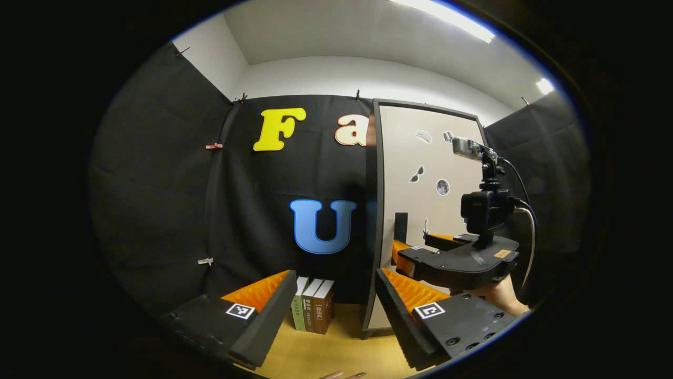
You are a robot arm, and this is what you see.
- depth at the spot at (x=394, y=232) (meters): 0.389
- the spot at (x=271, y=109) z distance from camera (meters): 0.906
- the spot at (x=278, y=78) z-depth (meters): 0.966
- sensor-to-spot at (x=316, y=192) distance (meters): 0.869
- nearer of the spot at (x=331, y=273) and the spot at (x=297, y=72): spot at (x=331, y=273)
